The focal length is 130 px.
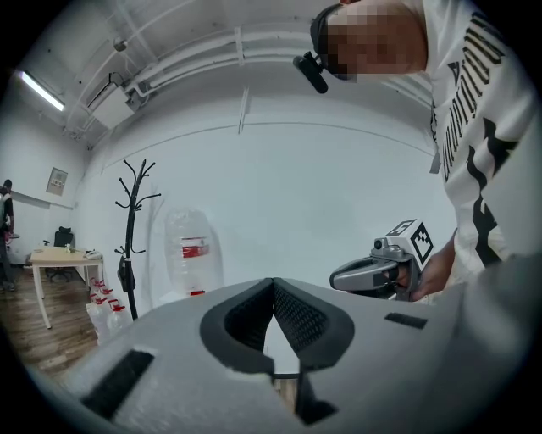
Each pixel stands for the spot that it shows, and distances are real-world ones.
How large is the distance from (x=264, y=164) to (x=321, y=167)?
426 mm

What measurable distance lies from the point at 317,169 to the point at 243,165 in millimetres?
553

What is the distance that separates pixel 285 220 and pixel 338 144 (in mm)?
783

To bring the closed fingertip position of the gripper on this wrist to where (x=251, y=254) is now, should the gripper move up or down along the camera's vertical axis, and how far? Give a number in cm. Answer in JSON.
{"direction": "down", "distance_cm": 19.8}

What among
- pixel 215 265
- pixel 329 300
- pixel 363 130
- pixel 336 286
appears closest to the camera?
pixel 329 300

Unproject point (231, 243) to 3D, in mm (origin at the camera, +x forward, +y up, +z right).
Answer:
(829, -184, -272)

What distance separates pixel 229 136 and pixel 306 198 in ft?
2.753

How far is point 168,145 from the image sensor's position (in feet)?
3.348

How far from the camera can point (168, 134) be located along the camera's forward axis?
1.058m

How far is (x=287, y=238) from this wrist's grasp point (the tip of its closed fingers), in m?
0.722

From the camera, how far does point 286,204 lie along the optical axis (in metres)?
0.856

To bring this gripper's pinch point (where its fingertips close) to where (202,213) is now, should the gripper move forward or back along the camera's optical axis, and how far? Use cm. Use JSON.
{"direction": "forward", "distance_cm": 60.5}

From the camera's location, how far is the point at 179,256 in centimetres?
56.4

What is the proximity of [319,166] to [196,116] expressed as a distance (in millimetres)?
1387

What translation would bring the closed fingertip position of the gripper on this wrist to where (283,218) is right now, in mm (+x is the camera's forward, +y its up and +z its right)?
(733, 42, 67)

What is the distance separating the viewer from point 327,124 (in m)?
0.945

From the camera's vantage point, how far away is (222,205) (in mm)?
876

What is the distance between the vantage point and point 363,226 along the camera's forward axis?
0.806 meters

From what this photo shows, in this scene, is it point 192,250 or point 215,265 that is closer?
point 192,250

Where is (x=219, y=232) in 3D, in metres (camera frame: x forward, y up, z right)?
(0.844, -0.112, -0.361)

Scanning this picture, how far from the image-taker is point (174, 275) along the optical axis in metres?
0.553

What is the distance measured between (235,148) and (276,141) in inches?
13.47

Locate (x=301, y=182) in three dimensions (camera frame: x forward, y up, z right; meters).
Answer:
(0.877, 0.240, 0.212)

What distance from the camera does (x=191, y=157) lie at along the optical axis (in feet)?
3.166

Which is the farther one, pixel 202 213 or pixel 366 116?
pixel 366 116

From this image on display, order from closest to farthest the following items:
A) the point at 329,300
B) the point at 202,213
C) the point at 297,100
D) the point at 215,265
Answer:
the point at 329,300, the point at 202,213, the point at 215,265, the point at 297,100

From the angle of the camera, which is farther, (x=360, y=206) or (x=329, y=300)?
(x=360, y=206)
